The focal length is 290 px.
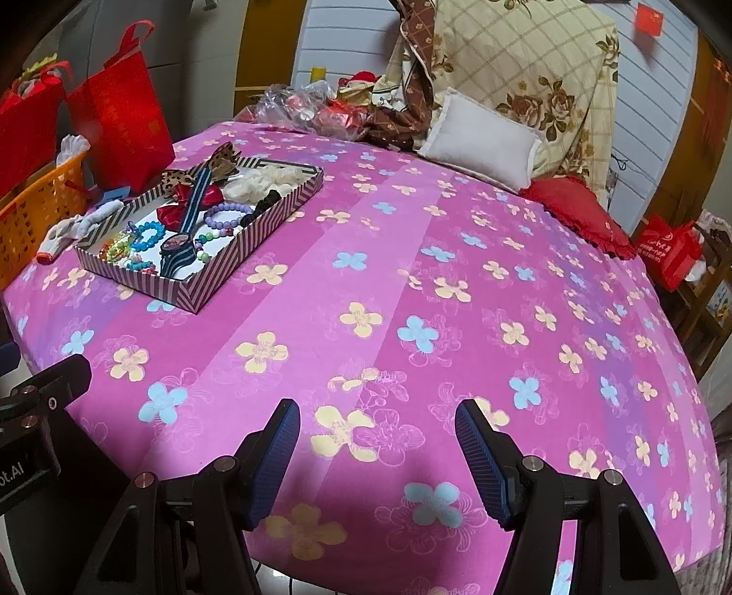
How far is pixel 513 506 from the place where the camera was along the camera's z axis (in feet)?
0.182

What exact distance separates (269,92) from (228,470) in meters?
1.072

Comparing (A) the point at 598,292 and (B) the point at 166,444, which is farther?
(A) the point at 598,292

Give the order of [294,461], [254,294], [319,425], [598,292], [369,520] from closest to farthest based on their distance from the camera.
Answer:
[369,520] → [294,461] → [319,425] → [254,294] → [598,292]

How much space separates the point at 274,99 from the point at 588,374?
108.4 cm

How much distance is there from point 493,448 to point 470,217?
0.496 meters

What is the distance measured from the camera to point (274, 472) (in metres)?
0.075

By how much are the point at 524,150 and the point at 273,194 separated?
1.017 metres

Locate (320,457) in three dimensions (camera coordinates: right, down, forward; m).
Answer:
(-0.030, 0.101, 0.167)

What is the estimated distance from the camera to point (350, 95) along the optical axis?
0.970 m

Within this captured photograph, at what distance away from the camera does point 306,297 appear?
0.898ft

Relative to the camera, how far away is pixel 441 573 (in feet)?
0.374

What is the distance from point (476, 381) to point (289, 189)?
357mm

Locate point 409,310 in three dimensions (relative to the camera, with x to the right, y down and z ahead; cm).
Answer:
(4.2, 1.2, 28.5)

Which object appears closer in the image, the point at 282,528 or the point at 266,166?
the point at 282,528

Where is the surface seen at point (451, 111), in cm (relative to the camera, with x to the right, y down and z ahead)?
(31.8, -72.9, 93.7)

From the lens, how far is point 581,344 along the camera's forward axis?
0.300 metres

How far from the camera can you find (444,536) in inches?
5.28

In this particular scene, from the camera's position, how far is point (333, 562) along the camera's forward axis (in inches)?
4.54

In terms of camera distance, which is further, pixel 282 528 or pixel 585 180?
pixel 585 180

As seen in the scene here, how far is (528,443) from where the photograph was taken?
0.191 m

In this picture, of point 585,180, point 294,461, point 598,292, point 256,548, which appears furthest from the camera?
point 585,180

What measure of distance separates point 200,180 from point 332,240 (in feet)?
0.631
